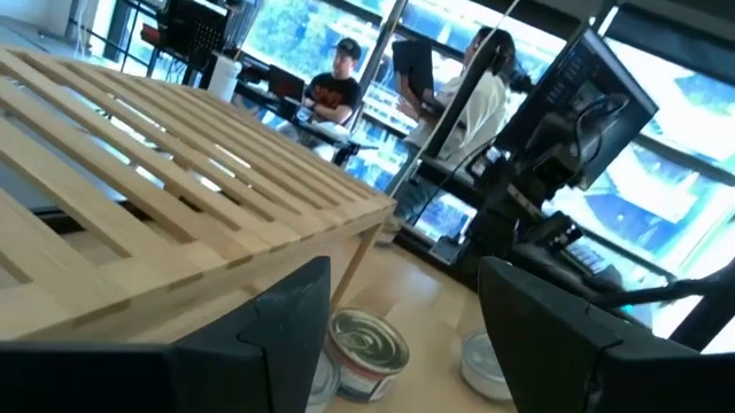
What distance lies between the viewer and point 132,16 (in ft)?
11.447

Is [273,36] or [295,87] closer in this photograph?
[295,87]

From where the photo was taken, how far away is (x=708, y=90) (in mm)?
2562

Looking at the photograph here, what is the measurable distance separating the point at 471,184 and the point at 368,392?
0.840m

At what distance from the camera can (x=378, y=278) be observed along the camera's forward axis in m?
0.575

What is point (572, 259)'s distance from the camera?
828mm

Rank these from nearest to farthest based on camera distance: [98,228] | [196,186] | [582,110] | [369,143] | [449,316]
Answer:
1. [98,228]
2. [196,186]
3. [449,316]
4. [582,110]
5. [369,143]

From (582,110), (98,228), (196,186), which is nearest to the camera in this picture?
(98,228)

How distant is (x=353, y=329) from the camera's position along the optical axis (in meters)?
0.352

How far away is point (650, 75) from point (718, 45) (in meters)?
0.401

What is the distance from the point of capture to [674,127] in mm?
2620

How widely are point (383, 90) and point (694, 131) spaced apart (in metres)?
2.246

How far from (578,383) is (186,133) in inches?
10.31

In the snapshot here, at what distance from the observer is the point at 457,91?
1082 millimetres

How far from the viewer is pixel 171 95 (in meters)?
0.326

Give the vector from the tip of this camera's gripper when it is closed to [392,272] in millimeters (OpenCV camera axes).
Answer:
(26, 85, 512)

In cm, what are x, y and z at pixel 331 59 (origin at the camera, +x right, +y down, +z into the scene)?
(-33.7, -129.3, 317.1)

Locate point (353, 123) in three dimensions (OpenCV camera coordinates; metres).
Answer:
(-0.132, -0.650, 2.786)

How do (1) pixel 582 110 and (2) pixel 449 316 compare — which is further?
(1) pixel 582 110

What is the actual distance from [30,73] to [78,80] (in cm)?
2.9

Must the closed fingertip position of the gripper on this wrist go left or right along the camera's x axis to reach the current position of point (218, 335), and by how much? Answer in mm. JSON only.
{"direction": "left", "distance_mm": 35}

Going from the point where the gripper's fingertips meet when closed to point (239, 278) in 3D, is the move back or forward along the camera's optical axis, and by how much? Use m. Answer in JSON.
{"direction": "forward", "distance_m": 0.046}

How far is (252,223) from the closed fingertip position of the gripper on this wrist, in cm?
9.7

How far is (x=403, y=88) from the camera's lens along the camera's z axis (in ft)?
4.090

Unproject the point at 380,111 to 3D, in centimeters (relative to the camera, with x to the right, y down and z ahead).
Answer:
(7.8, -77.4, 292.7)

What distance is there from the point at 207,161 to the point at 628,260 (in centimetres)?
328.5

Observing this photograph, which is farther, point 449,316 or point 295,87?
point 295,87
